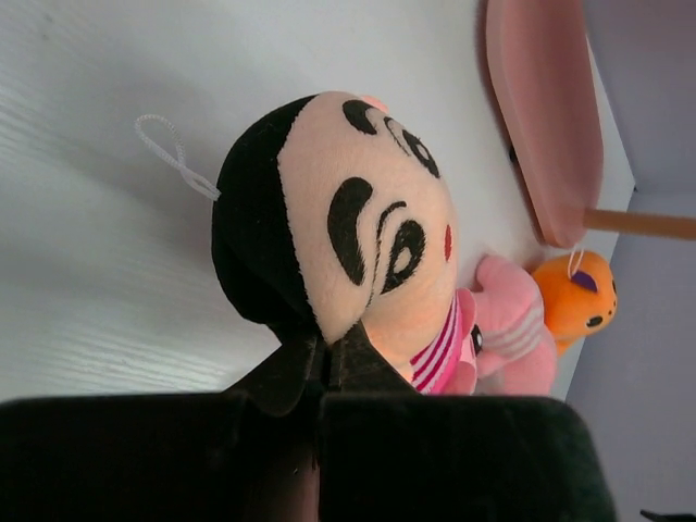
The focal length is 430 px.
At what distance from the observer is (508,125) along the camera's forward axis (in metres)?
0.439

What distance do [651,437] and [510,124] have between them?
647mm

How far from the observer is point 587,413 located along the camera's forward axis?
80.7 centimetres

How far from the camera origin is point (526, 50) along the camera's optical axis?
41.2 cm

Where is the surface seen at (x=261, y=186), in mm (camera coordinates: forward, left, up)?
(120, 25, 23)

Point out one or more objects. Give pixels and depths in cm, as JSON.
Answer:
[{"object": "black-haired doll", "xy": [348, 228], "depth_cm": 12.1}]

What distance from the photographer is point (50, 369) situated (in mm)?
209

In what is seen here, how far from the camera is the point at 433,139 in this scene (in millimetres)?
382

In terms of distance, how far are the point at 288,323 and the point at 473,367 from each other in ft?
0.768

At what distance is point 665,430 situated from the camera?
728 mm

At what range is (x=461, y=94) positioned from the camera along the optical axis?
0.397 metres

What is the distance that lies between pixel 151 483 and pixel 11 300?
0.216 metres

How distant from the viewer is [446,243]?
15.4cm

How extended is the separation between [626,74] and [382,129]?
0.656m

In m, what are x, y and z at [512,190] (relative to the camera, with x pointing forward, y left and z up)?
(0.502, -0.191, 0.090)

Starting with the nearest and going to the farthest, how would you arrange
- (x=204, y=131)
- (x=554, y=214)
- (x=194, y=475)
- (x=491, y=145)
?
(x=194, y=475), (x=204, y=131), (x=491, y=145), (x=554, y=214)

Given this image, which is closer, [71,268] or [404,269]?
[404,269]

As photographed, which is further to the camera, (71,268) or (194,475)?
(71,268)
